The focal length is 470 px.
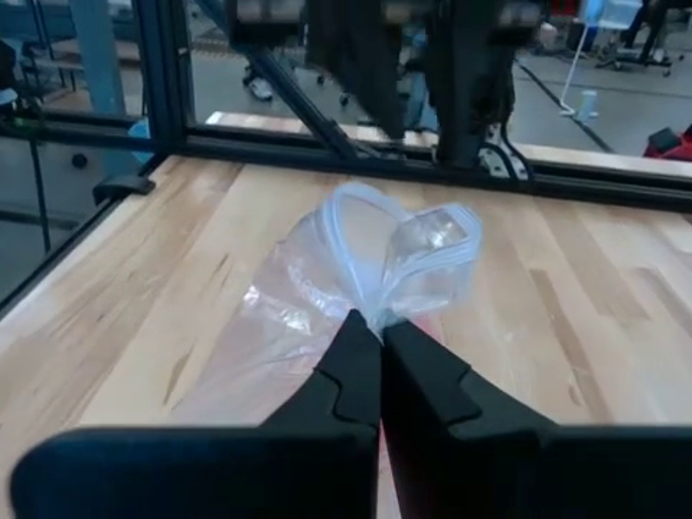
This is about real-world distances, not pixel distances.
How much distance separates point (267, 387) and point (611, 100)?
4.323 m

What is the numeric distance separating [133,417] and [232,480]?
0.270 metres

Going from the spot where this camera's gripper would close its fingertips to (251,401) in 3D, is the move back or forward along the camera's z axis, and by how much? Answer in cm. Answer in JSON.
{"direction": "forward", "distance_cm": 17.4}

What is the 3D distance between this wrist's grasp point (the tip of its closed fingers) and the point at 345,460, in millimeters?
76

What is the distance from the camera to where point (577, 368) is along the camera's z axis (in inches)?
13.23

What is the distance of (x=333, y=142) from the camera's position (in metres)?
0.559

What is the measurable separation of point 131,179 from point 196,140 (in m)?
0.117

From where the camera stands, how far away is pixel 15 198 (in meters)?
1.926

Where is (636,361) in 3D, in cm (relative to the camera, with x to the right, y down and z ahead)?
(21.2, 7.4, 34.7)

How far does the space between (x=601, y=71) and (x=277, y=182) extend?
501.4cm

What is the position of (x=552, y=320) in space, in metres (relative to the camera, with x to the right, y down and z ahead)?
(0.165, 0.049, 0.378)

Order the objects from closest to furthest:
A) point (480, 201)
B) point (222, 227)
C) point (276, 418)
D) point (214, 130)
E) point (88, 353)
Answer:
1. point (276, 418)
2. point (88, 353)
3. point (222, 227)
4. point (480, 201)
5. point (214, 130)

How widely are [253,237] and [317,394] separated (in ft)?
1.262

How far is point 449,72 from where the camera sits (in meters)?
0.243

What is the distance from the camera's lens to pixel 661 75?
4574 mm

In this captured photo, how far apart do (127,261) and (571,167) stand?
534 mm

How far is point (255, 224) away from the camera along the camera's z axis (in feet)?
1.511

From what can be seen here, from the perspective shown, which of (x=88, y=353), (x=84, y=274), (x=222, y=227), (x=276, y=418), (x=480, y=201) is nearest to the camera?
(x=276, y=418)

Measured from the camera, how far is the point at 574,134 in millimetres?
3110

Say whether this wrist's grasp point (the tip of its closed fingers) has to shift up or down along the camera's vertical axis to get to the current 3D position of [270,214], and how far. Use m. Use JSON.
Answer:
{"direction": "up", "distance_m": 0.064}

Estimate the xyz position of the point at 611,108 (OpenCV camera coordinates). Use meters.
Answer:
(1.999, -1.135, 3.551)

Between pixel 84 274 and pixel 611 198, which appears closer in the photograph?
pixel 84 274

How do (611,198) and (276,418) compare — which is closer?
(276,418)

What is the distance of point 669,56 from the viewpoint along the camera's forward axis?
4.565 metres

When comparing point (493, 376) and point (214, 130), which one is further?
point (214, 130)

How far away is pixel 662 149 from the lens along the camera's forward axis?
2125mm

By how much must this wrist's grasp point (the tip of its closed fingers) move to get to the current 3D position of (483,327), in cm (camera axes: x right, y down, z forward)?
(9.8, 3.5, 25.3)
